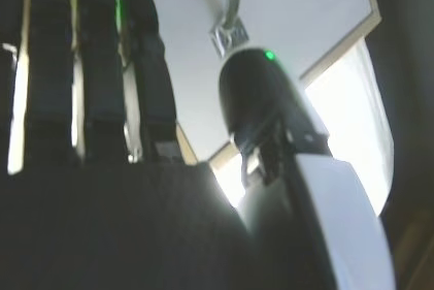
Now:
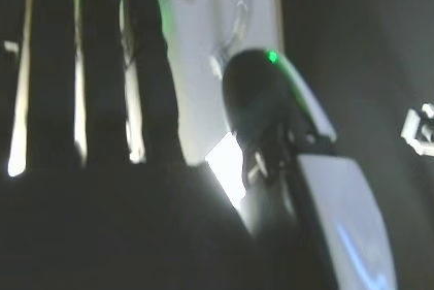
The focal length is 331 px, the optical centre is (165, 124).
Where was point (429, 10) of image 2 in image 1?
out of view
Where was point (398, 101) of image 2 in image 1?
out of view
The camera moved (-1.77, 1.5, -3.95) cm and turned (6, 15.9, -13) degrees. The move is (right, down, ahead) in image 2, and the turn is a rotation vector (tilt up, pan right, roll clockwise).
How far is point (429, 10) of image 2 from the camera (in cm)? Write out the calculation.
Match in image 1: out of view, so can't triangulate
Depth ≈ 69.7 cm
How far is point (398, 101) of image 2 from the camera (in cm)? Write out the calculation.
Match in image 1: out of view, so can't triangulate
Depth ≈ 77.9 cm
